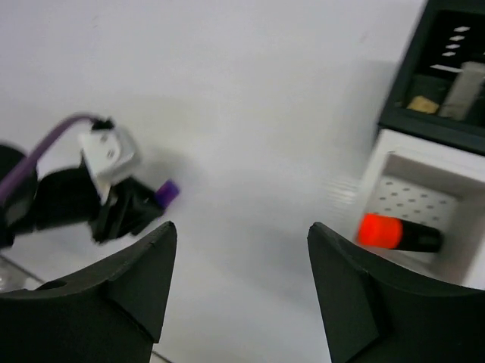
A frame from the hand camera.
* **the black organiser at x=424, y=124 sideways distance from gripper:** 0.129 m right.
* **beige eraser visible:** 1.
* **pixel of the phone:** Can't see any phone.
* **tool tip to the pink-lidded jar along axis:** Not in frame.
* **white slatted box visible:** 1.
